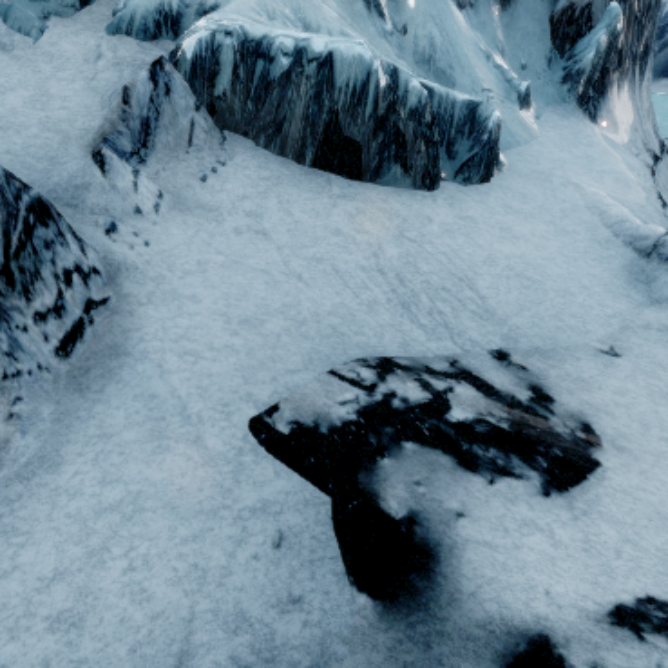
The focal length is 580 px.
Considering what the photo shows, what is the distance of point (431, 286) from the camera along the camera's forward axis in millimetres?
6209

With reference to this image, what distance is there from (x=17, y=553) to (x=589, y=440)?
4169 mm

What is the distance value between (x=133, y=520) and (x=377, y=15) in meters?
8.41

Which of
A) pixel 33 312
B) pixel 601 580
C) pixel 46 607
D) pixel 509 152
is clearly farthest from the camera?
pixel 509 152

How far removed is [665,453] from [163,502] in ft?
12.9

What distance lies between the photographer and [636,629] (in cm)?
331

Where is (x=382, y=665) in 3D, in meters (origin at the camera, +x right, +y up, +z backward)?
(0.25, -1.77, -3.16)

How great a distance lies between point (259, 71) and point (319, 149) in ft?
3.60

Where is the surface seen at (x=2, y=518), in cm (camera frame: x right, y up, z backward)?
(-197, -109, -332)

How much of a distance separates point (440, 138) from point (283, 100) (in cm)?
258

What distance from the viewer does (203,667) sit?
296 cm

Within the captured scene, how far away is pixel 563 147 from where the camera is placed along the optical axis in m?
10.5

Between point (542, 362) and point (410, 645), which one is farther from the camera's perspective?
point (542, 362)

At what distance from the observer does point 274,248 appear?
582 cm

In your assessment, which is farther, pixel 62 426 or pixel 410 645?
pixel 62 426

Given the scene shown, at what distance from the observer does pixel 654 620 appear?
337 centimetres

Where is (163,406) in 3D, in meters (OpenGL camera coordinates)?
(-1.20, -0.50, -3.98)

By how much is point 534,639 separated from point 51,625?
2.58 metres

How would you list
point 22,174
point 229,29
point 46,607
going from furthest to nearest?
1. point 229,29
2. point 22,174
3. point 46,607

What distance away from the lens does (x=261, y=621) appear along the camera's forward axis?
3204 mm

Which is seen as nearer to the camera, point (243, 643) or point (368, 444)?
point (243, 643)

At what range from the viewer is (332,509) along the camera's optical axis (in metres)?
3.83

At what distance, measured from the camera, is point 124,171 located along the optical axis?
5304 mm
